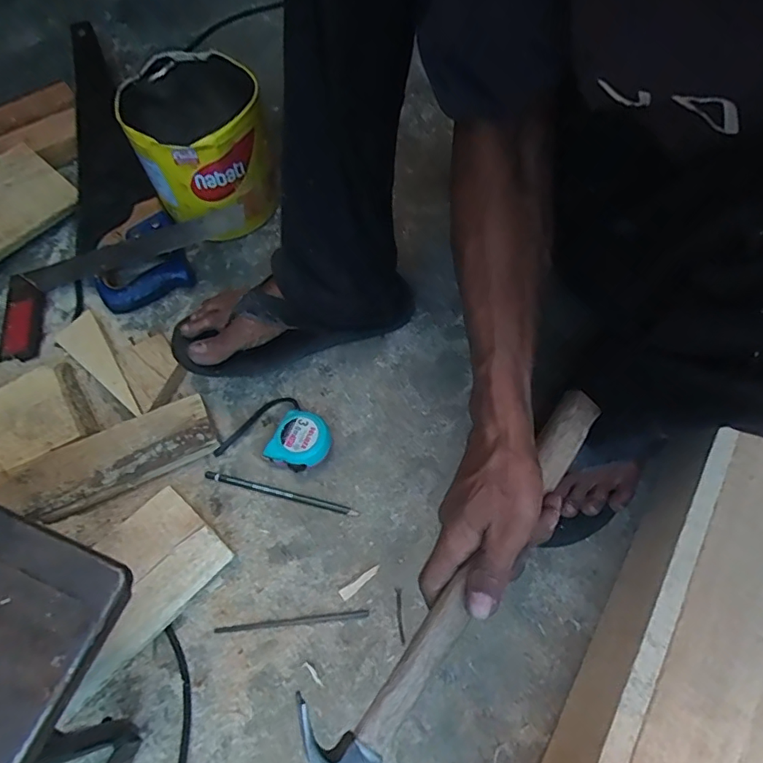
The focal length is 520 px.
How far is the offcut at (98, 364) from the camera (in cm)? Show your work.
Opposite edges: (59, 332), (141, 414)
Physical size across the line of sight ≈ 12.9 cm
Size in the image = √((141 - 59)² + (414 - 332)²) = 116 px
Depth = focal length · physical size / size in the image = 520 · 12.9 / 116 = 57.8 cm
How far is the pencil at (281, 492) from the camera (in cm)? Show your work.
Opposite edges: (205, 473), (359, 514)
Physical size across the line of sight ≈ 16.4 cm
Size in the image = √((359 - 205)² + (514 - 473)²) = 159 px
Depth = focal length · physical size / size in the image = 520 · 16.4 / 159 = 53.6 cm
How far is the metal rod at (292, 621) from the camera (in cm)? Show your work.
Opposite edges: (214, 631), (370, 613)
Physical size across the line of sight ≈ 14.6 cm
Size in the image = √((370 - 214)² + (631 - 613)²) = 157 px
Depth = focal length · physical size / size in the image = 520 · 14.6 / 157 = 48.4 cm
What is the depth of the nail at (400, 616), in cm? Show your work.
Opposite edges: (397, 587), (402, 644)
Physical size across the line of sight ≈ 5.3 cm
Size in the image = √((402 - 397)² + (644 - 587)²) = 57 px
Depth = focal length · physical size / size in the image = 520 · 5.3 / 57 = 48.4 cm
